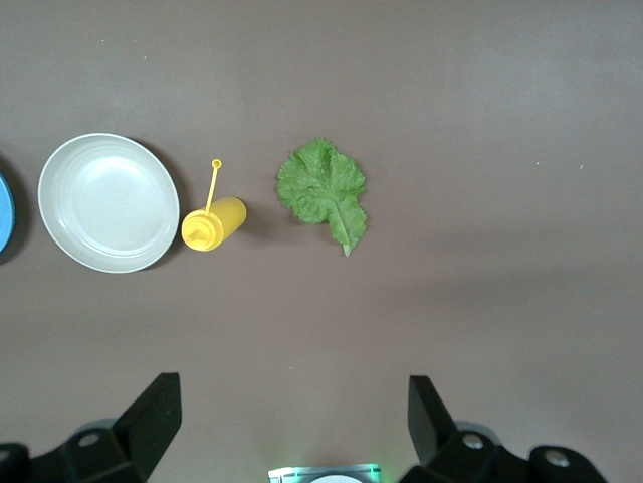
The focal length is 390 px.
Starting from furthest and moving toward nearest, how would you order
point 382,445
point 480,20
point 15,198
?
point 382,445
point 15,198
point 480,20

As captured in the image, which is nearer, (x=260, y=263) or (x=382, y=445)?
(x=260, y=263)

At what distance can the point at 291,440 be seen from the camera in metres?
0.67

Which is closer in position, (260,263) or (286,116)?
(286,116)

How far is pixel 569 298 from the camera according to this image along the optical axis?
610 mm

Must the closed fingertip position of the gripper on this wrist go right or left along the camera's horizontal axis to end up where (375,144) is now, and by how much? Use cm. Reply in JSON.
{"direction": "right", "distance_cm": 8.4}

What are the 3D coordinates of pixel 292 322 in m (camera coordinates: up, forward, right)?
(-0.126, 0.618, -0.049)

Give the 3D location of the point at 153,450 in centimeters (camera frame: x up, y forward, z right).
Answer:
(-6.8, 12.6, -5.6)

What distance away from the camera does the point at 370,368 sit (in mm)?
638

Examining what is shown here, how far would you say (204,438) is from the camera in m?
0.67

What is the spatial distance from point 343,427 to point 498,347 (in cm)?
29.3

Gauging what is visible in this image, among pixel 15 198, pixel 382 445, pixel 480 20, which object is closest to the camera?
pixel 480 20

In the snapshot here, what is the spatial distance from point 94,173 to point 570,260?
2.368 feet

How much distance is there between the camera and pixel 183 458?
2.225ft

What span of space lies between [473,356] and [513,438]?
0.18 meters

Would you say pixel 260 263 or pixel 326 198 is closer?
pixel 326 198

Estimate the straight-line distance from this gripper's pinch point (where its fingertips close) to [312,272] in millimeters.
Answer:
435

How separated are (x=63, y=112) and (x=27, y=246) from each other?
8.34 inches

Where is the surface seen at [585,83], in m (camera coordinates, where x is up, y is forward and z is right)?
(0.223, 0.535, 0.363)

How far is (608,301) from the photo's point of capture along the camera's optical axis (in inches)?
24.10

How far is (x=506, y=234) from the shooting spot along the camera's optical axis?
0.58m

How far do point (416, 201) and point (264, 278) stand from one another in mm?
256

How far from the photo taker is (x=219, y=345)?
2.057ft

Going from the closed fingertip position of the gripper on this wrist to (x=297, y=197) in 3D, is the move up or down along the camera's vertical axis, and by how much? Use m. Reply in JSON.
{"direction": "up", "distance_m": 0.125}

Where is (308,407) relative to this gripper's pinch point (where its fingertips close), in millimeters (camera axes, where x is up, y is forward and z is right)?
(-217, 491, -15)

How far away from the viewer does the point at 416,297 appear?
0.61 metres

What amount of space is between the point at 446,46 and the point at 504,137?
0.492 feet
